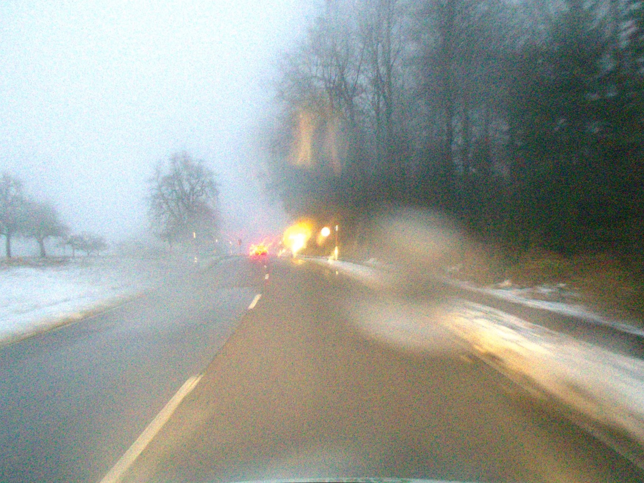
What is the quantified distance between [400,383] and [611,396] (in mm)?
2142

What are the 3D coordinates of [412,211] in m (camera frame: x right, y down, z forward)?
(5.67, -1.79, 40.47)

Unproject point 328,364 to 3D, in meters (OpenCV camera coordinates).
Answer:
(0.09, 1.50, 8.31)

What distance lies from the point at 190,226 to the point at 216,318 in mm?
28211

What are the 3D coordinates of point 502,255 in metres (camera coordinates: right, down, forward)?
(8.25, 0.62, 29.73)

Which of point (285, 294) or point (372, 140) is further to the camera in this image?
point (372, 140)

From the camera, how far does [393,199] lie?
4545cm

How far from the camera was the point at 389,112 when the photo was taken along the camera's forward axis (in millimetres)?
48520

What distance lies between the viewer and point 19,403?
6549 mm

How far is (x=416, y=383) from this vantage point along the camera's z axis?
281 inches

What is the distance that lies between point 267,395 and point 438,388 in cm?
183

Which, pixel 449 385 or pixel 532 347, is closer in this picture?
pixel 449 385

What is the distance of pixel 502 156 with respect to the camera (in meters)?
28.7

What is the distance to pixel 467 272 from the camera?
2639 centimetres

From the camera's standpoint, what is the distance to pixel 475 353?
8.93 metres

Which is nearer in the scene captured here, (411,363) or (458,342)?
(411,363)

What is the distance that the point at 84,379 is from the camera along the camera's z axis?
7.50m

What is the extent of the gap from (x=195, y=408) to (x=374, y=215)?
41.1 m

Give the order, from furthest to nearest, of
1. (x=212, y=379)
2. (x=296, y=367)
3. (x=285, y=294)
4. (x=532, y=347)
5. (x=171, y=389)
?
1. (x=285, y=294)
2. (x=532, y=347)
3. (x=296, y=367)
4. (x=212, y=379)
5. (x=171, y=389)

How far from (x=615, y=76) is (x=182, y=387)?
1536 centimetres

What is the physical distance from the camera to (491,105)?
868 inches

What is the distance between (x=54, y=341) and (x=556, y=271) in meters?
17.1

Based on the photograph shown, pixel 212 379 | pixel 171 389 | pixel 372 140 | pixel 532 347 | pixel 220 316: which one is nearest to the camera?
pixel 171 389
